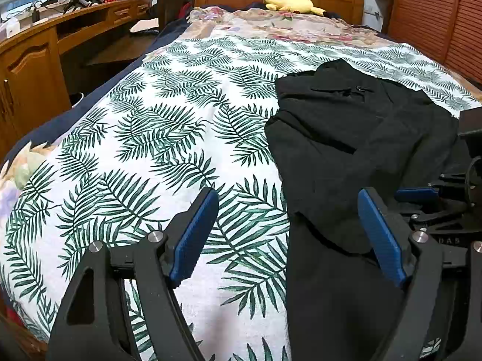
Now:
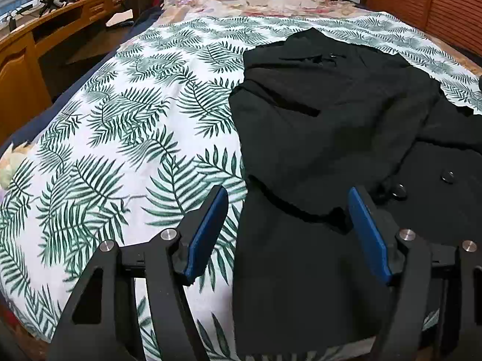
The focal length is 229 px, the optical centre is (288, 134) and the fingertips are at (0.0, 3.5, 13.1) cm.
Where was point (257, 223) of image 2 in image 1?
[304, 258]
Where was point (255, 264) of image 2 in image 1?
[303, 295]
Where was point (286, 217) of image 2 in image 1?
[328, 252]
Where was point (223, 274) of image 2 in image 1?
[273, 302]
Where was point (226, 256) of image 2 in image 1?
[275, 286]
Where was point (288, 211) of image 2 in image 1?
[331, 247]
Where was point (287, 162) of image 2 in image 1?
[329, 201]
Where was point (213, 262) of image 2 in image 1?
[263, 291]
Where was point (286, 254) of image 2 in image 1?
[332, 286]
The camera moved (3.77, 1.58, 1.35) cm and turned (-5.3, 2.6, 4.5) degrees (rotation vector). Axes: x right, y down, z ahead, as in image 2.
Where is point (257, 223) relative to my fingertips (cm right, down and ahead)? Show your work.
Same point in image 1: (304, 258)
Lens distortion: too large to triangulate
Depth by eye ≈ 16.7 cm
Right of the camera ≈ -2.3 cm
Down from the camera ≈ 6.9 cm
Offset = (right, down, depth) - fingertips = (-2.3, 6.9, 16.7) - (0.0, 3.5, 13.1) = (-2.3, 3.4, 3.6) cm
Would closing now pinch that exact spot? no
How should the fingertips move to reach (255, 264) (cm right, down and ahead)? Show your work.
Same point in image 1: (303, 295)
Lens distortion: too large to triangulate
Depth by eye ≈ 13.7 cm
Right of the camera ≈ -2.2 cm
Down from the camera ≈ 8.8 cm
Offset = (right, down, depth) - fingertips = (-2.2, 8.8, 13.7) - (0.0, 3.5, 13.1) = (-2.2, 5.3, 0.6) cm
Would closing now pinch that exact spot? no
